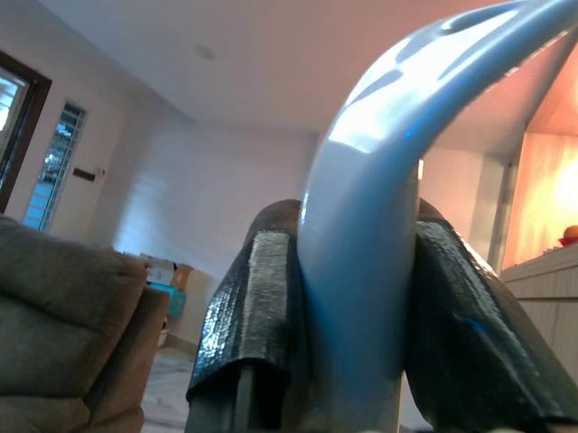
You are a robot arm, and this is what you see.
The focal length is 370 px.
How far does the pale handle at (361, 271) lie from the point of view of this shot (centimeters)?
Around 6.1cm
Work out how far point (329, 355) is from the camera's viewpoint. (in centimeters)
Around 6.7cm
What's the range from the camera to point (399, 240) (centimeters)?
Around 6.0cm
